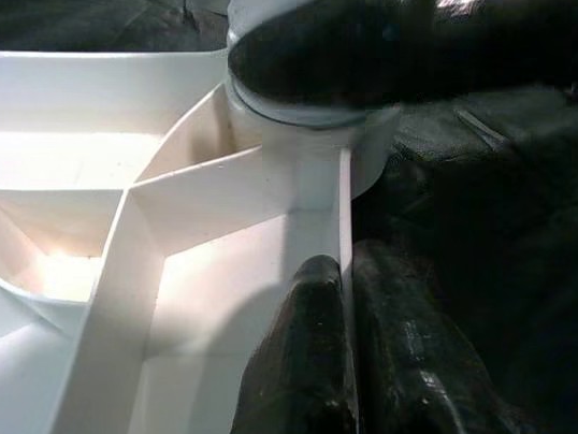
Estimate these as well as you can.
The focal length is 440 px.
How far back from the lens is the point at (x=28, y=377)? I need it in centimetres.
It's roughly 13.1 cm from the lens.
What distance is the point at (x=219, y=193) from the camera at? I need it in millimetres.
Its depth is about 138 mm.
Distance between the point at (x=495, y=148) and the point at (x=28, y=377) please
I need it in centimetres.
Best guess: 17.4 cm.
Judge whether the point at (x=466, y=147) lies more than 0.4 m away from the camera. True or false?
false
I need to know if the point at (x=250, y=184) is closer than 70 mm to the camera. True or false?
false
